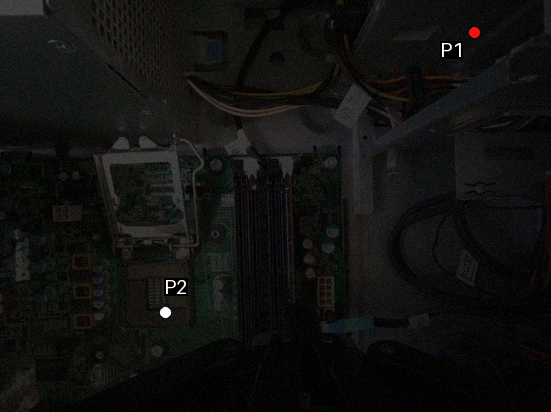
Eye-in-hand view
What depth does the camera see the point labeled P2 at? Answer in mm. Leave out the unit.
213
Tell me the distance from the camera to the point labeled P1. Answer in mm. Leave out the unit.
160
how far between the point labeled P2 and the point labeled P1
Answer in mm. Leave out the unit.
227
